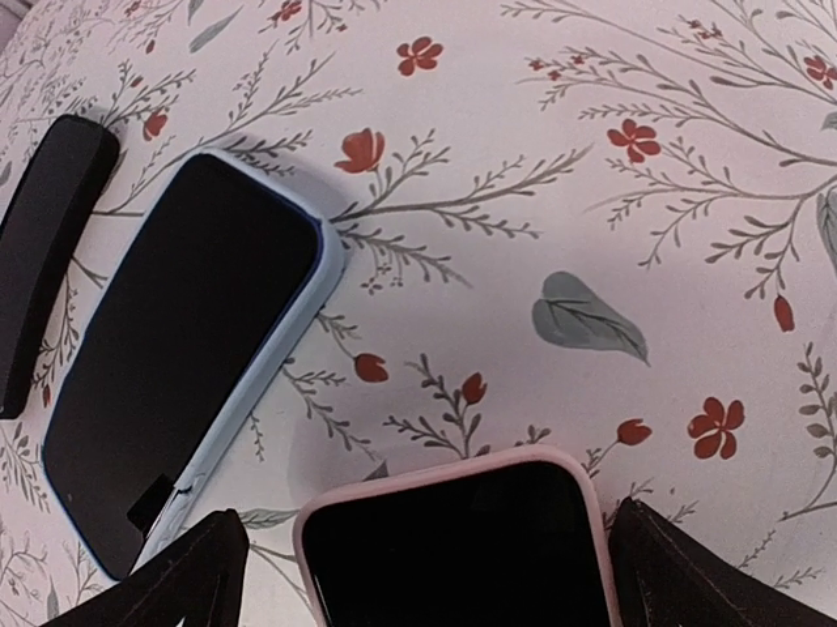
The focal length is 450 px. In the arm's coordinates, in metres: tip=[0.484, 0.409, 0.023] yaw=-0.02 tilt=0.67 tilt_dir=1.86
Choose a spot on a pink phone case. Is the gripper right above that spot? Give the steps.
Pink phone case: pixel (527, 453)
Where the gripper would land: (429, 537)
Gap right in the picture ≈ 0.024 m
Gap up in the picture ≈ 0.018 m
Picture right, in the arm's axes = (cos(yaw), sin(yaw)) = (cos(-0.02), sin(-0.02)) = (1.000, -0.020)
Picture up, in the arm's axes = (-sin(yaw), cos(yaw)) = (0.020, 1.000)
Move = gap right × picture right + gap up × picture up = 0.024 × (1.000, -0.020) + 0.018 × (0.020, 1.000) = (0.024, 0.018) m
Goal = tip + move = (0.484, 0.409) + (0.024, 0.018) = (0.508, 0.427) m
Distance to move = √(0.024² + 0.018²) = 0.030 m
Lined up (within 0.02 m)? 0.030 ≥ 0.02, so no
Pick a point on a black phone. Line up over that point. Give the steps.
Black phone: pixel (73, 160)
Where the gripper would land: (429, 537)
Gap right in the picture ≈ -0.161 m
Gap up in the picture ≈ 0.135 m
Picture right, in the arm's axes = (cos(yaw), sin(yaw)) = (cos(-0.02), sin(-0.02)) = (1.000, -0.020)
Picture up, in the arm's axes = (-sin(yaw), cos(yaw)) = (0.020, 1.000)
Move = gap right × picture right + gap up × picture up = -0.161 × (1.000, -0.020) + 0.135 × (0.020, 1.000) = (-0.158, 0.138) m
Goal = tip + move = (0.484, 0.409) + (-0.158, 0.138) = (0.326, 0.547) m
Distance to move = √((-0.158)² + 0.138²) = 0.210 m
Lined up before the move (within 0.02 m)? 0.210 ≥ 0.02, so no
